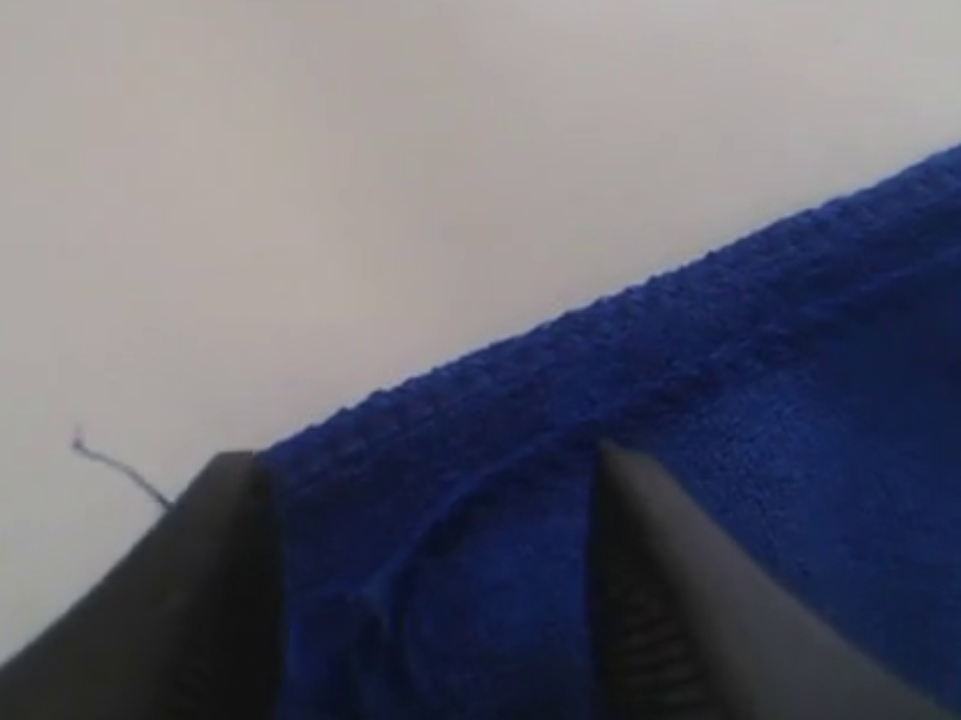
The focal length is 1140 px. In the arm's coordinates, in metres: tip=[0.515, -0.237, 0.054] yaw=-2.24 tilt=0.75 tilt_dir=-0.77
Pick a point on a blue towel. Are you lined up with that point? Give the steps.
Blue towel: at (899, 385)
Going straight down, the gripper lands at: (409, 558)
Error right in the picture ≈ 0.068 m
Error up in the picture ≈ 0.024 m
Picture right, in the arm's axes = (cos(yaw), sin(yaw)) = (cos(-2.24), sin(-2.24)) = (-0.620, -0.784)
Picture up, in the arm's axes = (-sin(yaw), cos(yaw)) = (0.784, -0.620)
Move = error right × picture right + error up × picture up = 0.068 × (-0.620, -0.784) + 0.024 × (0.784, -0.620) = (-0.023, -0.068) m
New position = tip + move = (0.515, -0.237) + (-0.023, -0.068) = (0.492, -0.305) m
Length of the move = √((-0.023)² + (-0.068)²) = 0.072 m
Lined up (within 0.02 m)? 0.072 ≥ 0.02, so no
